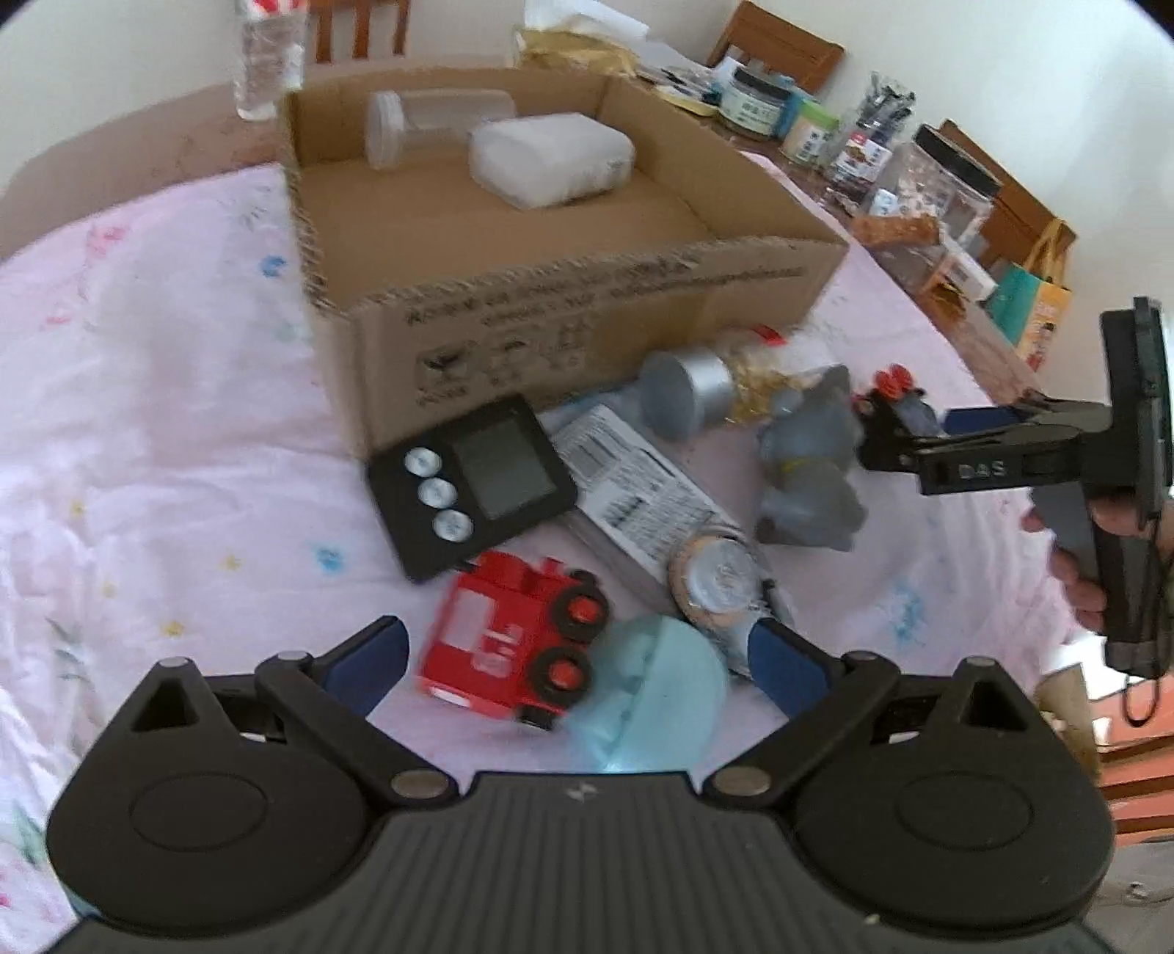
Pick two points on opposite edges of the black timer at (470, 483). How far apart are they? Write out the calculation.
Actual size ≈ 6.7 cm
Endpoints: (382, 525), (552, 446)
Size in pixels = √((552 - 382)² + (525 - 446)²) = 187 px
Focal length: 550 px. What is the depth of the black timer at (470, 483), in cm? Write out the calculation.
Depth = focal length × actual size / size in pixels = 550 × 6.7 / 187 = 19.7 cm
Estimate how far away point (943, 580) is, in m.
0.241
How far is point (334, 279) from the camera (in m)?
0.224
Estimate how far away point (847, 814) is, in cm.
5.0
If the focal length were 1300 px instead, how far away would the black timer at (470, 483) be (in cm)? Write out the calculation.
Depth = focal length × actual size / size in pixels = 1300 × 6.7 / 187 = 46.6 cm
